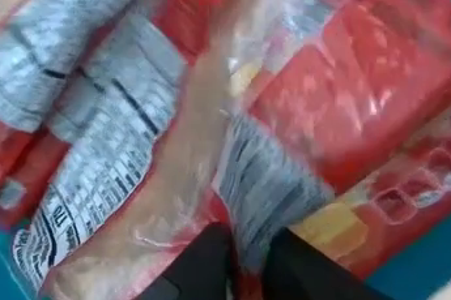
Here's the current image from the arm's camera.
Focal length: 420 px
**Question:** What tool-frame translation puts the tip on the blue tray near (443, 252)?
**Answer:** 8.7 cm right, then 3.5 cm down, then 5.1 cm forward

